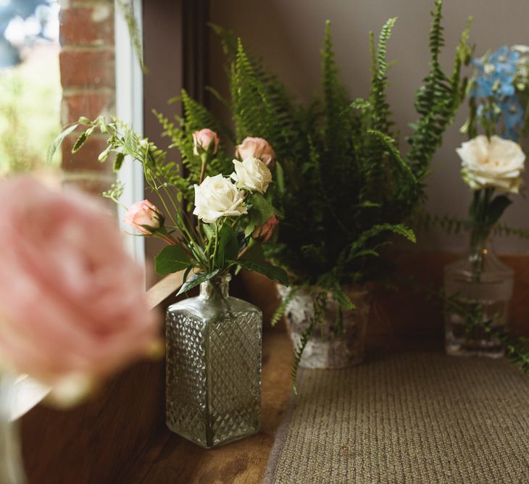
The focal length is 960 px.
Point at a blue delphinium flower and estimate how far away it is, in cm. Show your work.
Position in the image: (498, 90)
Opposite edges: (493, 52), (506, 138)
Size in the image = √((506 - 493)² + (138 - 52)²) = 87 px
Physical size ≈ 9.4 cm
Depth = focal length × physical size / size in the image = 960 × 9.4 / 87 = 103.7 cm
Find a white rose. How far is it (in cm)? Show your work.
Position in the image: (492, 164)
Opposite edges: (457, 153), (521, 172)
Size in the image = √((521 - 457)² + (172 - 153)²) = 67 px
Physical size ≈ 7.0 cm
Depth = focal length × physical size / size in the image = 960 × 7.0 / 67 = 100.3 cm
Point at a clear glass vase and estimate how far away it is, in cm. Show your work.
Position in the image: (214, 366)
Opposite edges: (214, 280), (214, 446)
Size in the image = 446 - 280 = 166 px
Physical size ≈ 14.7 cm
Depth = focal length × physical size / size in the image = 960 × 14.7 / 166 = 85.0 cm
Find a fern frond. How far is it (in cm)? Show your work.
Position in the image: (309, 334)
Opposite edges: (292, 389), (325, 291)
Size in the image = √((325 - 292)² + (389 - 291)²) = 103 px
Physical size ≈ 10.1 cm
Depth = focal length × physical size / size in the image = 960 × 10.1 / 103 = 94.1 cm
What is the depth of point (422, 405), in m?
0.919
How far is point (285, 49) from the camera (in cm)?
112.7
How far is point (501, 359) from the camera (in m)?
1.054
